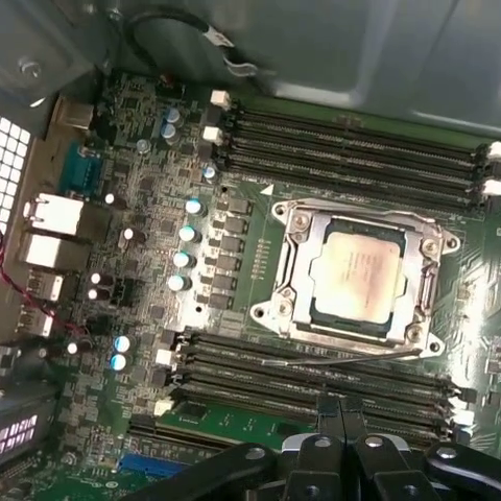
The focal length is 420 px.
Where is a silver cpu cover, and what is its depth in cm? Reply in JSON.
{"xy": [358, 271], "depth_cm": 21.4}
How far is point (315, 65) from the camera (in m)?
0.202
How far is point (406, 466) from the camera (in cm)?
10.2
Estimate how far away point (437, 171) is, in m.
0.225
